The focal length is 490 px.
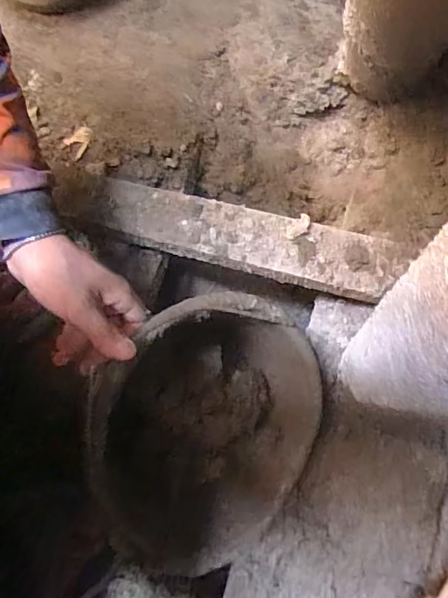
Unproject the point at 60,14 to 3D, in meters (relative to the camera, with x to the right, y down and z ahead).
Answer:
(-0.222, -0.386, 0.620)

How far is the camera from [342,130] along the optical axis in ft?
1.956

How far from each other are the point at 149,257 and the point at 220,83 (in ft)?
0.784

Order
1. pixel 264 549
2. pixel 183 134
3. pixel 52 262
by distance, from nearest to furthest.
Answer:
pixel 52 262 → pixel 264 549 → pixel 183 134

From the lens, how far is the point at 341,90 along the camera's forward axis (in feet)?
1.827

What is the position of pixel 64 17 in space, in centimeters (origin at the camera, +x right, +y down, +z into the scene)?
(-21.8, -38.3, 62.2)

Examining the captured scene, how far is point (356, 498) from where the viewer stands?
53.6 centimetres

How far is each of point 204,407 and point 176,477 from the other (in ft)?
0.303

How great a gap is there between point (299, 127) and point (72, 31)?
333mm

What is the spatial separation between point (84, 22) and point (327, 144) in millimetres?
368

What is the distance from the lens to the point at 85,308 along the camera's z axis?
37.6 centimetres

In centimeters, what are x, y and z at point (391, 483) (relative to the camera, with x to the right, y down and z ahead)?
(17.2, 18.3, 52.7)

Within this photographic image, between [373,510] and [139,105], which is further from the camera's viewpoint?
[139,105]

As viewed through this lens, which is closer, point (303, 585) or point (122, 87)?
point (303, 585)

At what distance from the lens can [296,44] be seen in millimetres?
546

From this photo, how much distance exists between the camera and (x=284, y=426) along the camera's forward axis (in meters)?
0.546

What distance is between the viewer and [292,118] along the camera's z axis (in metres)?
0.606

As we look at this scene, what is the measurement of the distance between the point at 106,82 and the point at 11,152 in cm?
31.2

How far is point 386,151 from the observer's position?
1.899 ft

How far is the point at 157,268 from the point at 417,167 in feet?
1.105

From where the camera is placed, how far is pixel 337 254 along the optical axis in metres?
0.477

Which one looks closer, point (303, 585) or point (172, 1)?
point (303, 585)

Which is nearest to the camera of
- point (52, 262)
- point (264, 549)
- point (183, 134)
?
point (52, 262)
